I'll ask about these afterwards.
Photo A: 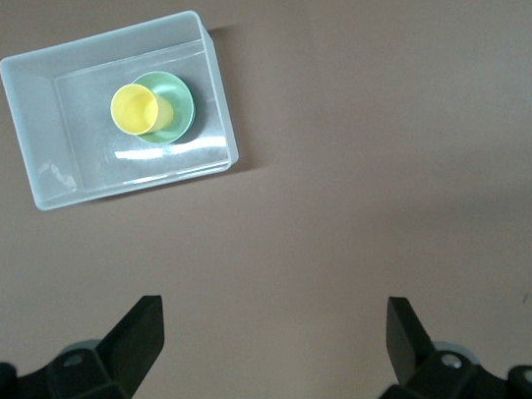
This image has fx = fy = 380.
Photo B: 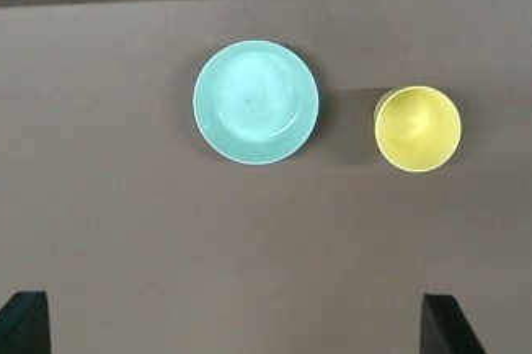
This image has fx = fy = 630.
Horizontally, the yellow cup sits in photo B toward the right.
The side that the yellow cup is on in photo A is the left.
